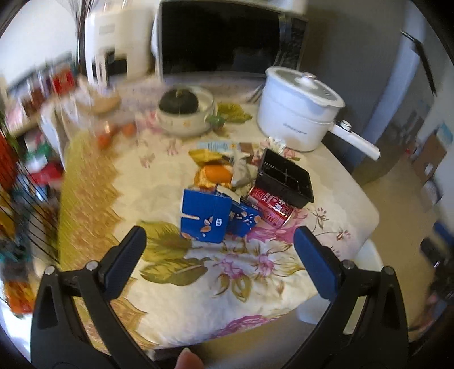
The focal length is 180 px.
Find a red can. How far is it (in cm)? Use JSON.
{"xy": [276, 212], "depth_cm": 28.2}
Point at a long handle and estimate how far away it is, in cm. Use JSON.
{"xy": [344, 132], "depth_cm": 40.1}
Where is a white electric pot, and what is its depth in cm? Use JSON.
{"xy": [298, 108], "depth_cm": 35.4}
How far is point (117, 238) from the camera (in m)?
0.26
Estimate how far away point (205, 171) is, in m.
0.32
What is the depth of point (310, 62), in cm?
56.7
